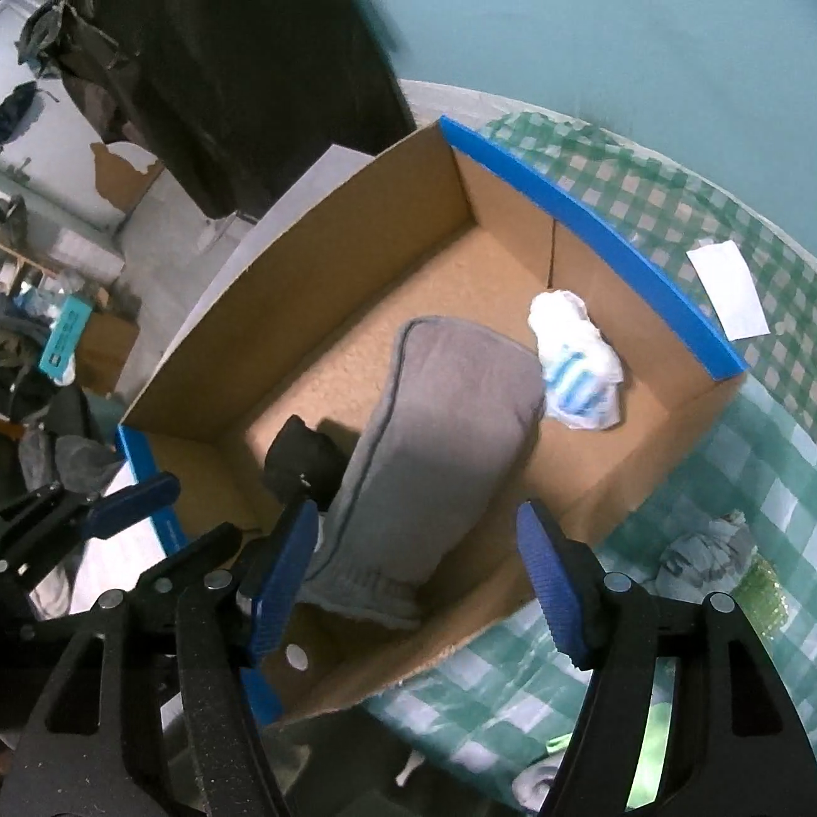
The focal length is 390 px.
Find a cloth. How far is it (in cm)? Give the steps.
Location: (454, 418)
Opposite edges: (355, 449), (489, 501)
Size in the image = sqrt((489 - 355)^2 + (501 - 449)^2) = 144 px
Real size: about 9.1 cm
Distance = focal length * real size / size in the image = 390 * 9.1 / 144 = 24.6 cm
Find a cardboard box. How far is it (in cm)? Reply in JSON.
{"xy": [447, 225], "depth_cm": 28.5}
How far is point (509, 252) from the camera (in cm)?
27.8
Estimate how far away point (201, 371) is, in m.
0.244
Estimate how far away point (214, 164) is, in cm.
64.5
